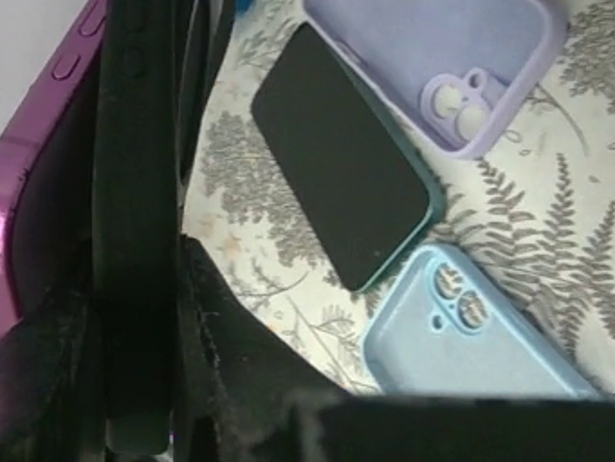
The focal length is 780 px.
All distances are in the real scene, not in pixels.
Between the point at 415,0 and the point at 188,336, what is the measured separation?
311mm

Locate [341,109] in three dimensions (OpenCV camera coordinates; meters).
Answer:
(0.016, -0.063, 0.408)

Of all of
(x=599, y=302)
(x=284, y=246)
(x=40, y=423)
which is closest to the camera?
(x=40, y=423)

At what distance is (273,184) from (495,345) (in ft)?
0.552

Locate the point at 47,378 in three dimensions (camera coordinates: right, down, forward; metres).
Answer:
(-0.027, 0.016, 0.080)

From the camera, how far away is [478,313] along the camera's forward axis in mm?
353

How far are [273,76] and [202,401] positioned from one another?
39.0cm

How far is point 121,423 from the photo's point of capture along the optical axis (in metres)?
0.120

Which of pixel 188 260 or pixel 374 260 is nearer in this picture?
pixel 188 260

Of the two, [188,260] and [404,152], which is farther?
[404,152]

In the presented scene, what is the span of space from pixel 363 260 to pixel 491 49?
0.113 m

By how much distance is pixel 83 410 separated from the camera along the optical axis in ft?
0.287

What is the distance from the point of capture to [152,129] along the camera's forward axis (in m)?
0.120

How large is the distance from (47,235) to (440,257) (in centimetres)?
26.4

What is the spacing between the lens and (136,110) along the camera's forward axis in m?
0.121

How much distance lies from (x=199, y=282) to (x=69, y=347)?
31 millimetres

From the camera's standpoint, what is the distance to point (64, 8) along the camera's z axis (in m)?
0.736

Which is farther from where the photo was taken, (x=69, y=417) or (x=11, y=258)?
(x=11, y=258)

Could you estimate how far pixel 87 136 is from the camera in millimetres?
127

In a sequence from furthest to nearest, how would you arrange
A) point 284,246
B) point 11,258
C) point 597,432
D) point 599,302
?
point 284,246 > point 599,302 > point 11,258 > point 597,432

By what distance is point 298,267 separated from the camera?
0.443m

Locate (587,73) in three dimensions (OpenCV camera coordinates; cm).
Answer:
(10.4, -6.1, 31.8)

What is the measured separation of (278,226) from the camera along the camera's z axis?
458mm
